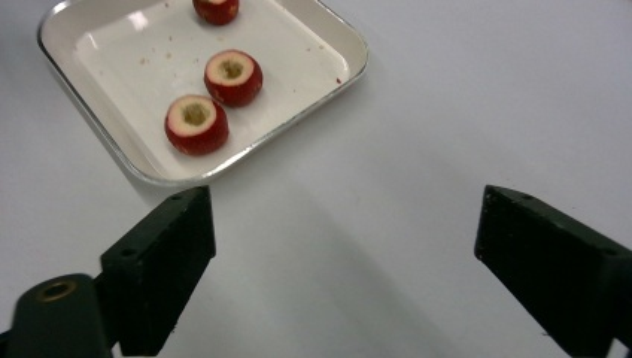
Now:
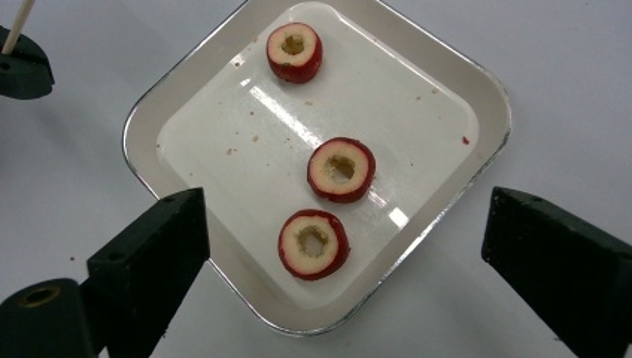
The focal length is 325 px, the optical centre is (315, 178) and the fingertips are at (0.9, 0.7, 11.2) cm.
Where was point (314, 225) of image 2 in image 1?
[199, 103]
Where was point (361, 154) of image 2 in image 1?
[249, 61]
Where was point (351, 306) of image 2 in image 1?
[216, 166]
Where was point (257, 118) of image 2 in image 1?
[174, 43]
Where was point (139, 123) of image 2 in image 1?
[63, 21]
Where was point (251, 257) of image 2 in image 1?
[136, 134]
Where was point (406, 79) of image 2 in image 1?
[301, 37]
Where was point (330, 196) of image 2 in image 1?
[219, 90]
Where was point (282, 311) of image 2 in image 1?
[147, 168]
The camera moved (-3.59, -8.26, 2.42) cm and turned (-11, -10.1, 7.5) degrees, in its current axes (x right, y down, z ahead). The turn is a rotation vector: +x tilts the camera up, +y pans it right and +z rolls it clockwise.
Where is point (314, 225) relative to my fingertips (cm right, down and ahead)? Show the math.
In image 1: (199, 103)
Lens distortion: small
With the camera's turn undone = (199, 103) rotated by (11, 10.1, -7.5) degrees = (243, 52)
Parallax in y = 52 − 225 = -173 px
Pixels from centre = 52 − 178 = -126 px
Depth = (focal length × move down − pixels from centre × move ahead) / parallax = (325 × (-8.26) − (-126) × 2.42) / (-173) = (-2684.5 − (-304.92)) / (-173) = -2379.58 / (-173) = 13.8 cm
Right of the camera = (x − centre x) × depth / focal length = (314 − 315) × 13.8 / 325 = 0.0 cm
Down from the camera = (y − centre y) × depth / focal length = (225 − 178) × 13.8 / 325 = 2.0 cm
From the fingertips = (right, down, depth) − fingertips = (0.0, 2.0, 13.8) − (0.9, 0.7, 11.2) = (-0.9, 1.3, 2.6) cm
If I closed now, would that point be between the fingertips? no
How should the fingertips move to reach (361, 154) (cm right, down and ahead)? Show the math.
In image 1: (249, 61)
Lens distortion: small
With the camera's turn undone = (249, 61) rotated by (11, 10.1, -7.5) degrees = (284, -5)
Parallax in y = -5 − 154 = -159 px
Pixels from centre = -5 − 178 = -183 px
Depth = (focal length × move down − pixels from centre × move ahead) / parallax = (325 × (-8.26) − (-183) × 2.42) / (-159) = (-2684.5 − (-442.86)) / (-159) = -2241.64 / (-159) = 14.1 cm
Right of the camera = (x − centre x) × depth / focal length = (361 − 315) × 14.1 / 325 = 2.0 cm
Down from the camera = (y − centre y) × depth / focal length = (154 − 178) × 14.1 / 325 = -1.0 cm
From the fingertips = (right, down, depth) − fingertips = (2.0, -1.0, 14.1) − (0.9, 0.7, 11.2) = (1.1, -1.7, 2.9) cm
If I closed now, would that point be between the fingertips? no
